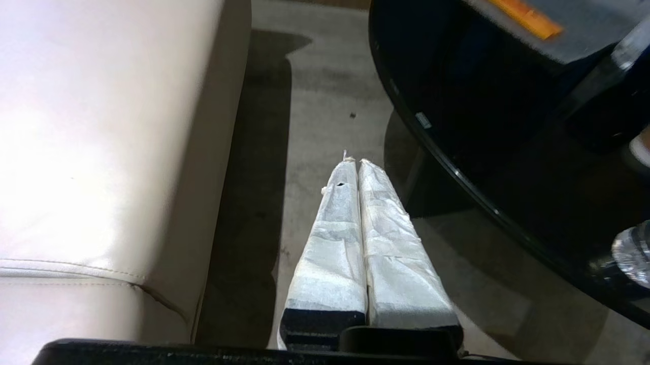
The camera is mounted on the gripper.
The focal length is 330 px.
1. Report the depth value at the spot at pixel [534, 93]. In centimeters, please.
48 centimeters
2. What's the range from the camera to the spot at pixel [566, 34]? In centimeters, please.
57 centimeters
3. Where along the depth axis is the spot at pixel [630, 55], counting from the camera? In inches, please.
21 inches
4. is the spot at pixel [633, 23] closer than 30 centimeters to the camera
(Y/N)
N
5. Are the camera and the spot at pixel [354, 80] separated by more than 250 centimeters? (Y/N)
N
